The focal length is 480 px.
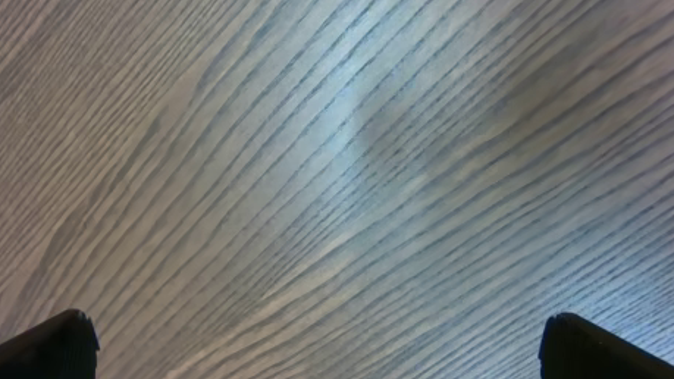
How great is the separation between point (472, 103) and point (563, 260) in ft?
0.30

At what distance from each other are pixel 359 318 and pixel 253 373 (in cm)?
8.2

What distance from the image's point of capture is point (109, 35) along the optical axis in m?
0.26

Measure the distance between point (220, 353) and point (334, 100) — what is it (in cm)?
17.5

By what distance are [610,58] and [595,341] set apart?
17.6cm

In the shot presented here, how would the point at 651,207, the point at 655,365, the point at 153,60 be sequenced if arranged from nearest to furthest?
the point at 655,365 → the point at 651,207 → the point at 153,60

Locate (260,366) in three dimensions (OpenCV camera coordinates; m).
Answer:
(-0.047, 0.109, 0.299)

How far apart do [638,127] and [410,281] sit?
0.13 metres

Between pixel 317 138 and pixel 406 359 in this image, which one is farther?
pixel 406 359

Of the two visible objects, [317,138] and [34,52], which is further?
[34,52]

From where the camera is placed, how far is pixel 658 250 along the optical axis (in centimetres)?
23.1

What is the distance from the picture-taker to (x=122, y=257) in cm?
30.1

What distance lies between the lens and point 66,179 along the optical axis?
295mm

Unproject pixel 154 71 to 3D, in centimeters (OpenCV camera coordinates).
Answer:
(-10.4, -6.7, 26.3)

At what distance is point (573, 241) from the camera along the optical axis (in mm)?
238

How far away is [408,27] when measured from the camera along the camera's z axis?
0.23 m

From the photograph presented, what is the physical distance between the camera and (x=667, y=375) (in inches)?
2.73

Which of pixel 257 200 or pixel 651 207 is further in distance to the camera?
pixel 257 200

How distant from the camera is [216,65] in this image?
25.4 cm

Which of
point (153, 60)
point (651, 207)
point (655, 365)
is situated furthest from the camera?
point (153, 60)

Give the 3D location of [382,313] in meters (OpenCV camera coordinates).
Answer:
(0.025, 0.069, 0.271)

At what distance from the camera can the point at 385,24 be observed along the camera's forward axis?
0.755 feet

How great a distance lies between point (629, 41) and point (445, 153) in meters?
0.09
